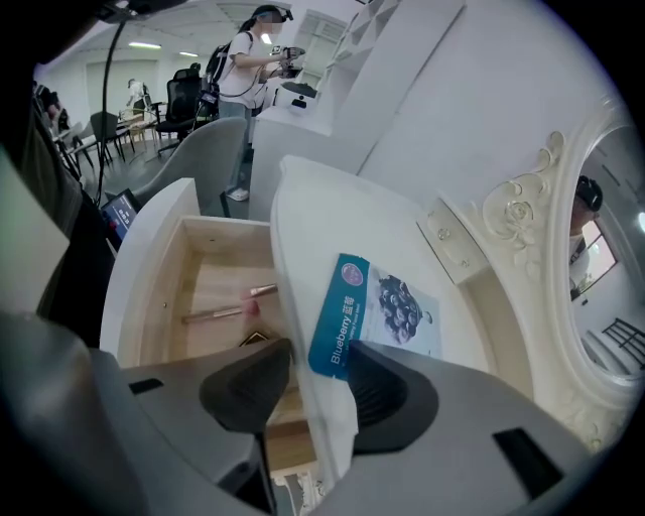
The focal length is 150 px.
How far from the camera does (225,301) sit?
0.210 meters

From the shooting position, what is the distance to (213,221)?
19.4cm

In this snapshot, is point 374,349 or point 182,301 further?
point 182,301

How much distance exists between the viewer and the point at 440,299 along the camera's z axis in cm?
18.8

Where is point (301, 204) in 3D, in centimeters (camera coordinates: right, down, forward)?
(-2.3, -7.6, 18.7)

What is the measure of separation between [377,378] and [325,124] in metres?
0.942

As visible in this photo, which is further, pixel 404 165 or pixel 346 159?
pixel 346 159

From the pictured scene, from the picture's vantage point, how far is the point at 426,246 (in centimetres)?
27.1

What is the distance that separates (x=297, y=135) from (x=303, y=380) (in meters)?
0.863

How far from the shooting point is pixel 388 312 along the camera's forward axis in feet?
0.433

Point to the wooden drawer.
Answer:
[151, 272]

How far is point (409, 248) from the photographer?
9.14 inches

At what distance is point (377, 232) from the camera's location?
21.6cm

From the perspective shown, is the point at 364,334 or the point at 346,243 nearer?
the point at 364,334

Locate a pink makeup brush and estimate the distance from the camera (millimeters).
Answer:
(250, 307), 219 millimeters

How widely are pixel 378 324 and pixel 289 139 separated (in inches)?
32.78

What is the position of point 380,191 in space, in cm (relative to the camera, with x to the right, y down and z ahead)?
(15.0, -17.7, 34.4)

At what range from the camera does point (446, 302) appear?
194 mm

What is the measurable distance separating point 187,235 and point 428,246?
44.1 cm
